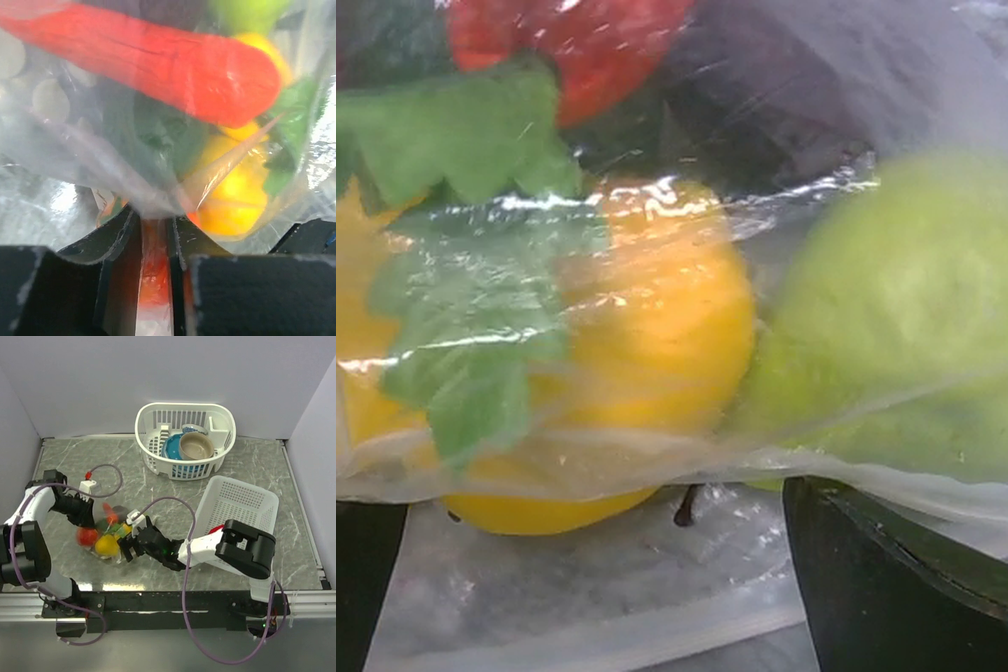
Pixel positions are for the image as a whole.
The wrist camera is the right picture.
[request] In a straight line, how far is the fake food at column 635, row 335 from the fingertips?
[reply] About 41 millimetres.
